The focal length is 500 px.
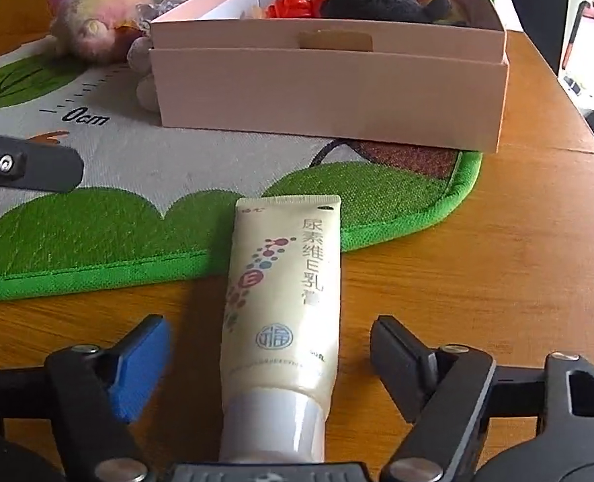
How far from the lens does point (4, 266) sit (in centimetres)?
19.9

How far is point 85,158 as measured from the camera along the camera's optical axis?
0.27 m

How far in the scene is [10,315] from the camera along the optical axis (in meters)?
0.18

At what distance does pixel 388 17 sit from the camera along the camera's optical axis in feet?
0.94

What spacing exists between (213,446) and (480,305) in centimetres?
10.9

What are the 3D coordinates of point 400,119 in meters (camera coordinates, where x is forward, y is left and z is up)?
(0.259, -0.056, 0.065)

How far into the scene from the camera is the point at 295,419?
0.379 feet

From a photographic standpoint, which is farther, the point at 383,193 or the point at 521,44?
the point at 521,44

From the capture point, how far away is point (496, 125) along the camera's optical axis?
248mm

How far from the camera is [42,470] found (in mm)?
53

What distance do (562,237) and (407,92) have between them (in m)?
0.11

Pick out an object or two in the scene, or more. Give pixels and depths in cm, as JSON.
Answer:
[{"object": "black plush", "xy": [372, 4], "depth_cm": 28.9}, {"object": "wooden worktop", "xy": [530, 262], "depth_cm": 19.7}, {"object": "play mat", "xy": [154, 169], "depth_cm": 25.8}]

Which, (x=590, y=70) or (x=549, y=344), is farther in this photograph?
(x=590, y=70)

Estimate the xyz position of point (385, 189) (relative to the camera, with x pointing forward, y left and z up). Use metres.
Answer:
(0.235, -0.042, 0.024)

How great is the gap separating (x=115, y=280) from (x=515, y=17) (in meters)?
0.55

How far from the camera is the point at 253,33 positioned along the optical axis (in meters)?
0.25

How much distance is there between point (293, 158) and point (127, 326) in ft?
0.42
